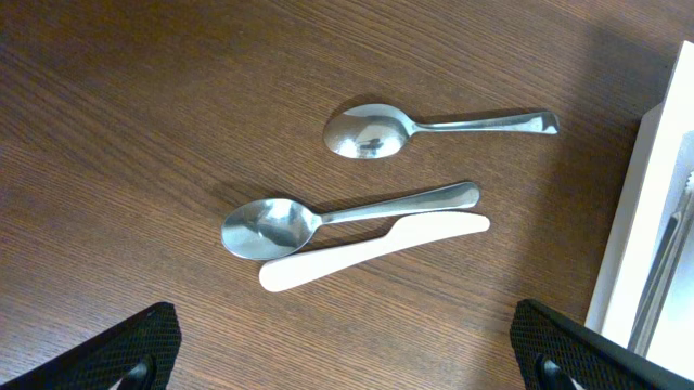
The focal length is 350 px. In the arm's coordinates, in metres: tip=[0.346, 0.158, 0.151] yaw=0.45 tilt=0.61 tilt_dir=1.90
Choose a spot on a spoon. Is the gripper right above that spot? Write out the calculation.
Spoon: at (370, 131)
Spot straight below the gripper: (328, 275)
Gap right in the image ≈ 0.029 m
Gap up in the image ≈ 0.107 m
Image right, in the arm's axes = (cos(yaw), sin(yaw)) = (cos(0.45), sin(0.45)) = (0.900, 0.435)
Image up, in the arm's axes = (-sin(yaw), cos(yaw)) = (-0.435, 0.900)
Move = gap right × image right + gap up × image up = 0.029 × (0.900, 0.435) + 0.107 × (-0.435, 0.900) = (-0.020, 0.109) m
Target = tip + move = (0.346, 0.158) + (-0.020, 0.109) = (0.326, 0.267) m
Length of the move = √((-0.020)² + 0.109²) = 0.111 m
Lined up (within 0.02 m)? 0.111 ≥ 0.02, so no
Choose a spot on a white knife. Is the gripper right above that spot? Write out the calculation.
White knife: at (290, 271)
Spot straight below the gripper: (328, 275)
Gap right in the image ≈ -0.027 m
Gap up in the image ≈ 0.003 m
Image right, in the arm's axes = (cos(yaw), sin(yaw)) = (cos(0.45), sin(0.45)) = (0.900, 0.435)
Image up, in the arm's axes = (-sin(yaw), cos(yaw)) = (-0.435, 0.900)
Move = gap right × image right + gap up × image up = -0.027 × (0.900, 0.435) + 0.003 × (-0.435, 0.900) = (-0.026, -0.009) m
Target = tip + move = (0.346, 0.158) + (-0.026, -0.009) = (0.320, 0.149) m
Length of the move = √((-0.026)² + (-0.009)²) = 0.028 m
Lined up (within 0.02 m)? 0.028 ≥ 0.02, so no
